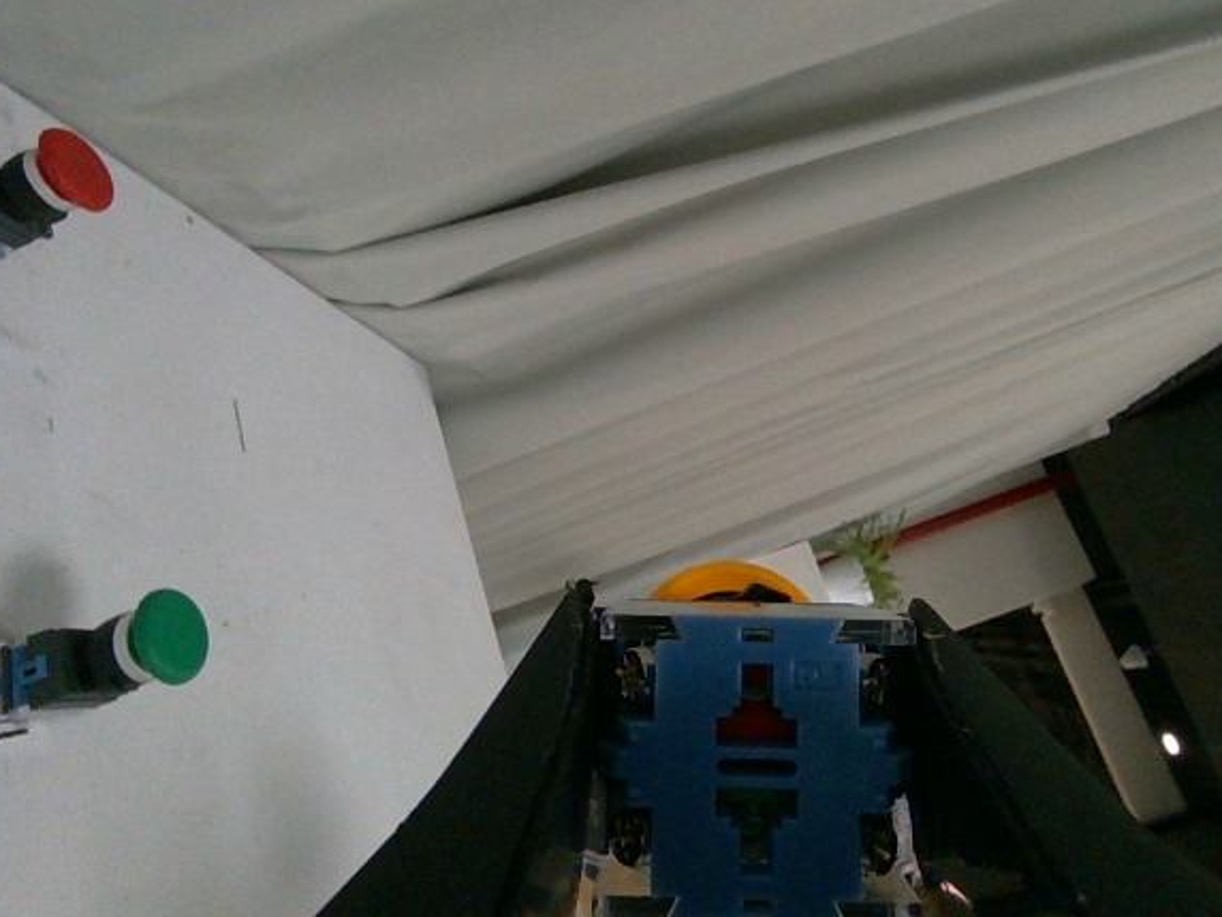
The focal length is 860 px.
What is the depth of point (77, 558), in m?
0.399
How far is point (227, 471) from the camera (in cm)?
52.7
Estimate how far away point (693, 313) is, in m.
0.858
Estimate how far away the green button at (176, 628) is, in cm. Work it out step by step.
Physical size ≈ 3.1 cm
Edge pixels: (141, 664), (198, 607)
Size in the image = √((198 − 141)² + (664 − 607)²) = 81 px
Distance = focal length × physical size / size in the image = 860 × 3.1 / 81 = 32.9 cm
